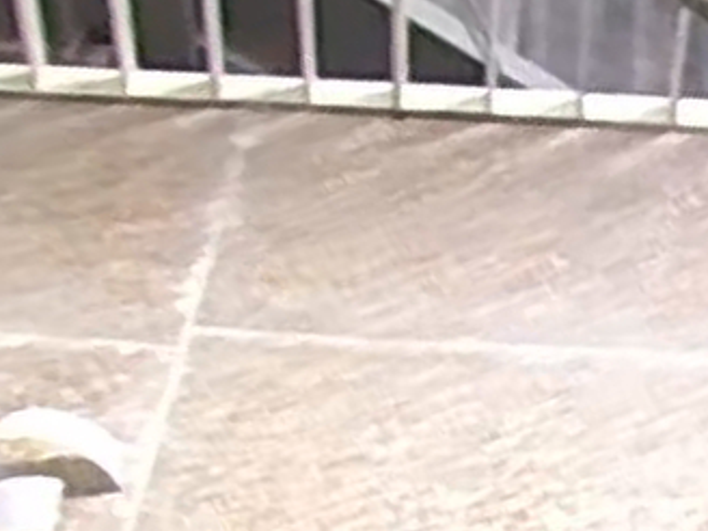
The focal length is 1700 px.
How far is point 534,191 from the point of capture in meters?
1.654

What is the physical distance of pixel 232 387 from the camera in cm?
148.6

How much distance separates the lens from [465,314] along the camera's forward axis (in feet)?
5.072

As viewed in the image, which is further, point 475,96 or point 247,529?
point 475,96

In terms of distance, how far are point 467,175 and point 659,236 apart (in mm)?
200

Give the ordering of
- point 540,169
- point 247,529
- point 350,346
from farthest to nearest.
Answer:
point 540,169, point 350,346, point 247,529

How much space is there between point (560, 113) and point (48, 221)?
530 mm

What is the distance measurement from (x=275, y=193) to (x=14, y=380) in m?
0.330

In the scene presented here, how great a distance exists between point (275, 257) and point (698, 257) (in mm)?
398

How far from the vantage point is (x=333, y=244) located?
5.307 ft

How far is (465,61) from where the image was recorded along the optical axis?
2658mm

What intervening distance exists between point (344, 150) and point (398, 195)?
9.2cm

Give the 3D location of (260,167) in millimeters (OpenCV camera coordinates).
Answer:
(-93, -98, 1710)

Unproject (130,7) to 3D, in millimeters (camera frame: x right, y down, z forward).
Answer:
(-356, -412, 2760)

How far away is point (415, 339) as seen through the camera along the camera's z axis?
1524 millimetres

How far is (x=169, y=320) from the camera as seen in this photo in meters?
1.555

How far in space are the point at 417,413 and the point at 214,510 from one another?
0.654 feet

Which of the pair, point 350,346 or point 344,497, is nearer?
point 344,497

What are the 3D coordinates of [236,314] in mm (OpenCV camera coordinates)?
(-107, 45, 1560)

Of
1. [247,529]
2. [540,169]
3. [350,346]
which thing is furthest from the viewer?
[540,169]

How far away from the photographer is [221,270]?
1.603 meters

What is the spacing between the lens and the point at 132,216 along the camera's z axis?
5.539ft

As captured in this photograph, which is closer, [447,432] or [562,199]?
[447,432]
